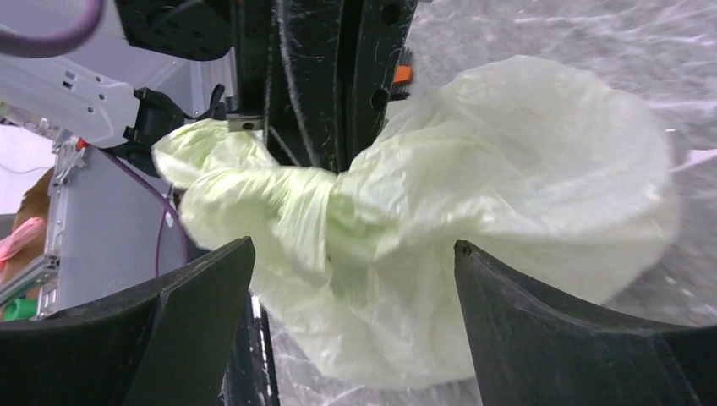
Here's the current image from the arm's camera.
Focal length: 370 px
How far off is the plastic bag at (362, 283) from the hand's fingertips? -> 2.5 cm.
